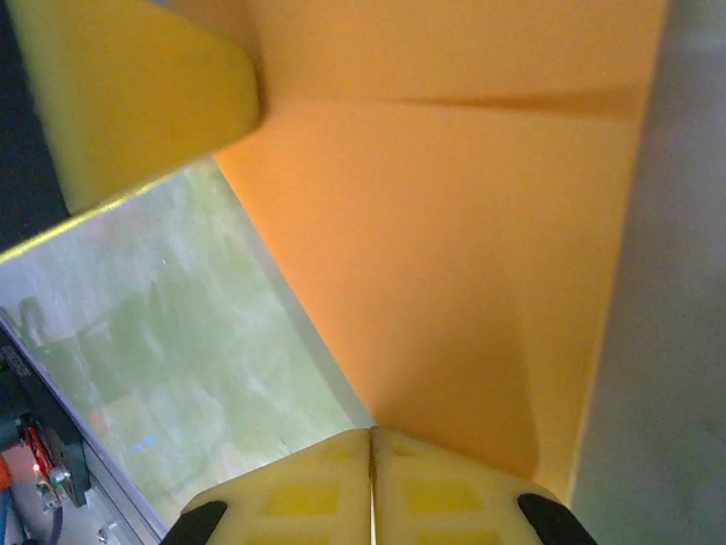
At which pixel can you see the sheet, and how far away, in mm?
[454, 285], 72 mm

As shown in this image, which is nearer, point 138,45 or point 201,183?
point 138,45

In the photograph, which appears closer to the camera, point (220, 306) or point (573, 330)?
point (573, 330)

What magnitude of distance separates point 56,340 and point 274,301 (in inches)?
8.61

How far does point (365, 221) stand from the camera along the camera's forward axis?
0.081 meters

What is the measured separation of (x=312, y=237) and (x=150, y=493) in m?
0.191

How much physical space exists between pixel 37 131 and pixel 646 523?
10.0cm

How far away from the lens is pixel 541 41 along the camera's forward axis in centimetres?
5.5

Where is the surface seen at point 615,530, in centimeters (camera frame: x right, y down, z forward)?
(3.7, 3.8, 6.5)

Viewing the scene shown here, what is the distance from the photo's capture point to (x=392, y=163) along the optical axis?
74 millimetres

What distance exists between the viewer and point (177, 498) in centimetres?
19.1

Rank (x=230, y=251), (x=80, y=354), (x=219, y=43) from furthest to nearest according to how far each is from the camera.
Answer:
1. (x=80, y=354)
2. (x=230, y=251)
3. (x=219, y=43)

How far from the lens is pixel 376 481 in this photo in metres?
0.070

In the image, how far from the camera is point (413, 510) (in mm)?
61

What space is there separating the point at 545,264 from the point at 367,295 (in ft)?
0.113

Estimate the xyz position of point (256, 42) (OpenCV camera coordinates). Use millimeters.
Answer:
(-21, -44, 86)

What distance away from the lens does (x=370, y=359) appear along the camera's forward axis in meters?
0.090

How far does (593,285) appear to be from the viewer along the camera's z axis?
0.058 m
